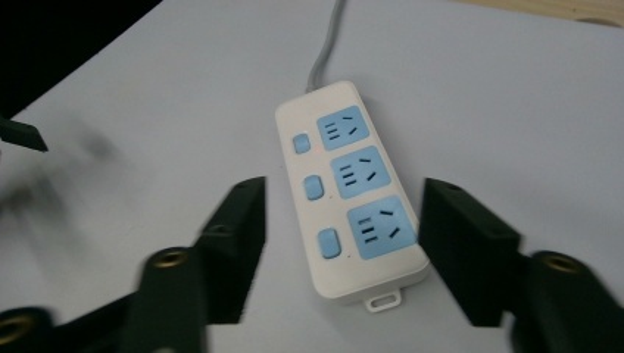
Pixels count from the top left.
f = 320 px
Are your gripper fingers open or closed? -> My gripper fingers are open.
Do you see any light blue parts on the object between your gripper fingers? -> Yes, the object has light blue parts on it.
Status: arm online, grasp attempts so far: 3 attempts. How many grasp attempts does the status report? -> The status reports 3 attempts.
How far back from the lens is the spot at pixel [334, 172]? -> 8.7 inches
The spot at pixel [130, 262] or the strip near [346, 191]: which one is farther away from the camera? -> The spot at pixel [130, 262]
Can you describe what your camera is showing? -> A white power strip with light blue sockets and switches lies on a pale surface, with dark gripper fingers on either side in the foreground.
